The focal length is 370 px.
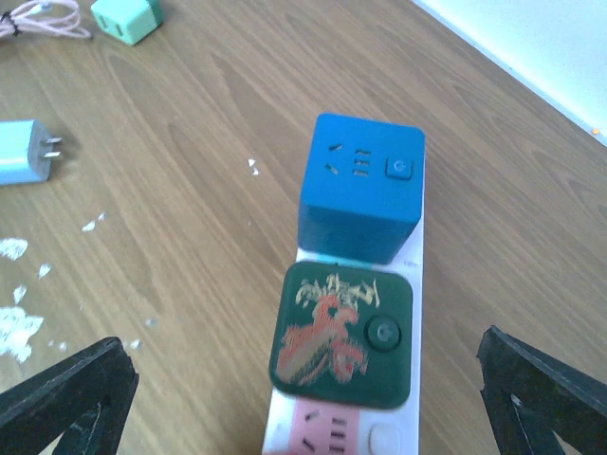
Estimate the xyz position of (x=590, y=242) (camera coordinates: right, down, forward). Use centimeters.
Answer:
(21.9, 1.0, 28.2)

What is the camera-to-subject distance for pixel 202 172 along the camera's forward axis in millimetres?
282

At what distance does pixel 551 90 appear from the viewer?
351 millimetres

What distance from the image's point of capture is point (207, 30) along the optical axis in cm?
35.0

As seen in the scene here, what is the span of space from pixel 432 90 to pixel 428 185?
0.104 meters

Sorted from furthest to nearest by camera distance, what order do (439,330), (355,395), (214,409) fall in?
1. (439,330)
2. (214,409)
3. (355,395)

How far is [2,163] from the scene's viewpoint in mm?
246

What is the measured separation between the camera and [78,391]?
0.241 ft

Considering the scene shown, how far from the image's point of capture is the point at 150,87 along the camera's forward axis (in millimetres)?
315

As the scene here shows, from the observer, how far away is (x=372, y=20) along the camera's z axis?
1.227 feet

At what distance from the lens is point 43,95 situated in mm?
303

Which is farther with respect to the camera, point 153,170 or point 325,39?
point 325,39

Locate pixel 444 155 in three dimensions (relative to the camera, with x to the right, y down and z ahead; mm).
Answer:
(115, -61, 306)

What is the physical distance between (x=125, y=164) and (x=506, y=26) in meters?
0.368

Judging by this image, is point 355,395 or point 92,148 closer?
point 355,395

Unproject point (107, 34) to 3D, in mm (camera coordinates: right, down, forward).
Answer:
(-182, -179, 338)

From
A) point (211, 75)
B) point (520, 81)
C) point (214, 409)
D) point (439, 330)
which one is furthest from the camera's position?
point (520, 81)

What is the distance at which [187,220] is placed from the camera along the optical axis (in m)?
0.264

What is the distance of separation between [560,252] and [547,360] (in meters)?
0.246

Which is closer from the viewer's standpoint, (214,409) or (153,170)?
(214,409)

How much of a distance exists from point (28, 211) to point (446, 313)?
11.72 inches

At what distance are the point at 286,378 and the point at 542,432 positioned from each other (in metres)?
0.088

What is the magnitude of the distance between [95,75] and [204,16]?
119 millimetres
